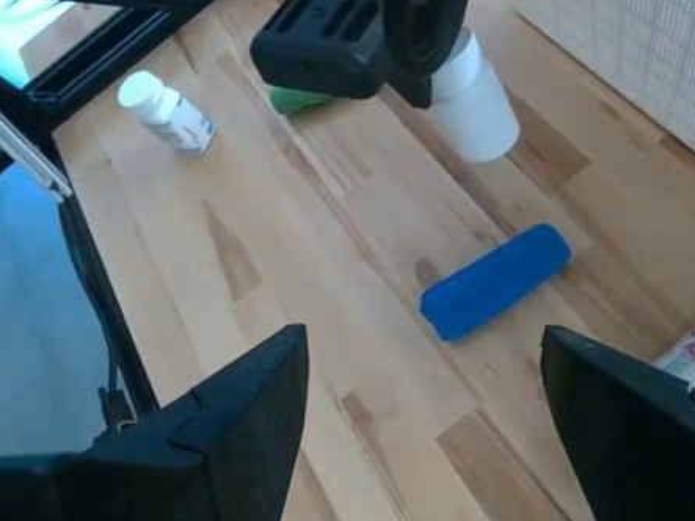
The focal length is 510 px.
Input: width of the white plastic pill bottle near x=160, y=107? Answer in mm. Answer in a sentence.
Output: The span of the white plastic pill bottle near x=160, y=107 from edge to edge is 43 millimeters.
Input: Give me the range from the camera to the white plastic pill bottle near x=160, y=107. Answer in mm. Answer in a sentence.
Output: From where the picture was taken, the white plastic pill bottle near x=160, y=107 is about 464 millimeters away.
